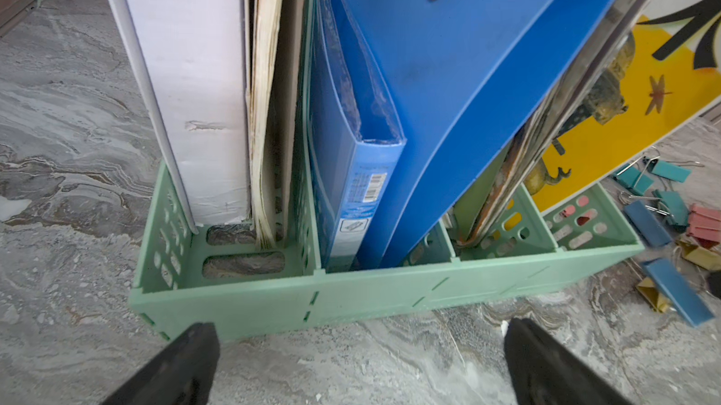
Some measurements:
the blue folder @ (474, 53) lateral position vs fingertips (meters): right 0.03
sideways offset of the yellow book cover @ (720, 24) from fingertips (meters): right 0.21
fingertips to the yellow book cover along approach axis (meters): 0.13
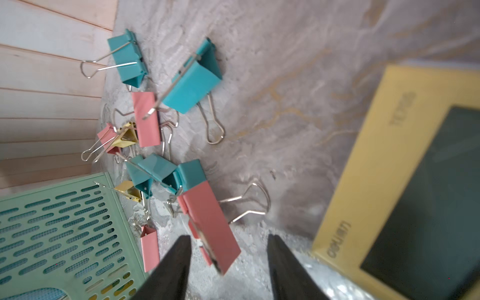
the pink clip @ (144, 98) lateral position vs fingertips (meters): left 0.09
fingertips to the pink clip @ (144, 98) along approach axis (meters): 0.10
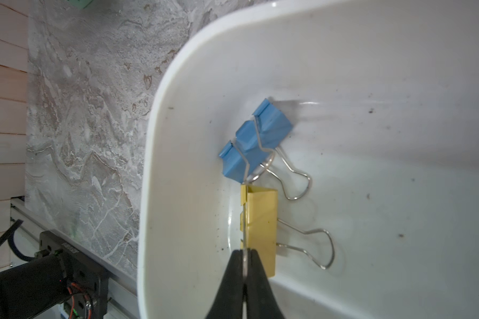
fingertips to the blue binder clip along approach axis (meters): 0.04
